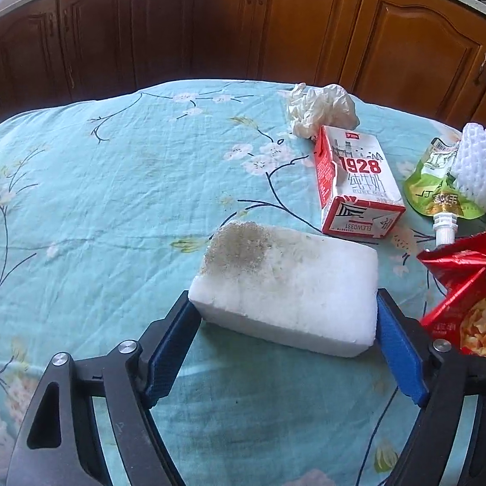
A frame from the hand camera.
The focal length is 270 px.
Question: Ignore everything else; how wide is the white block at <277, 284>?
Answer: About 2.1 in across.

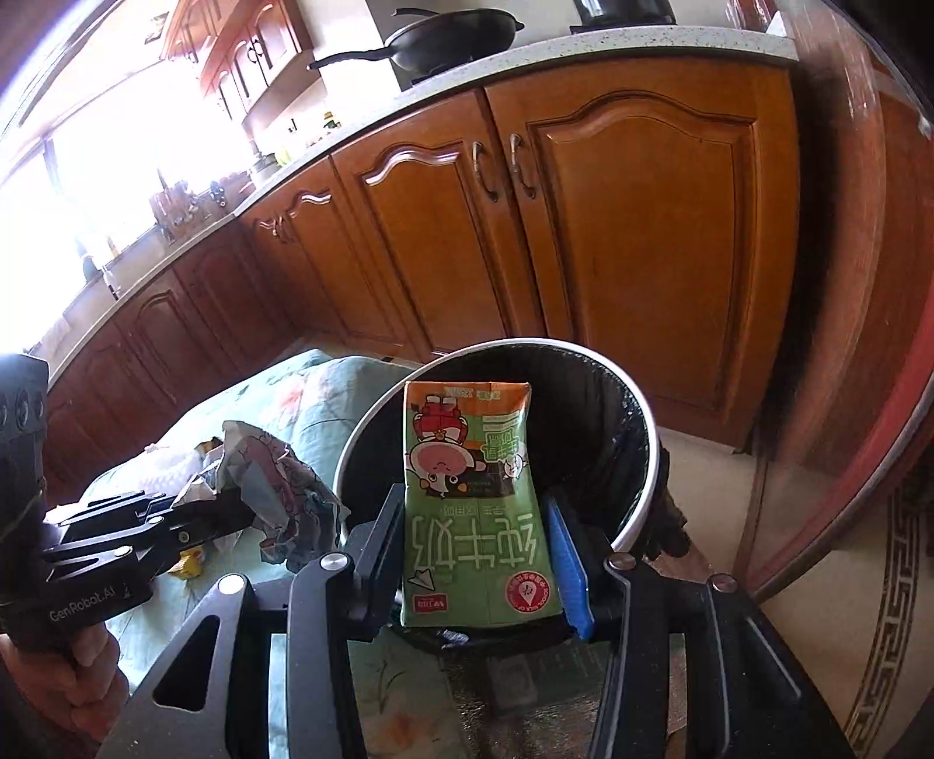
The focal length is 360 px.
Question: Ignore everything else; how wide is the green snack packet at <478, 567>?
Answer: About 1.6 in across.

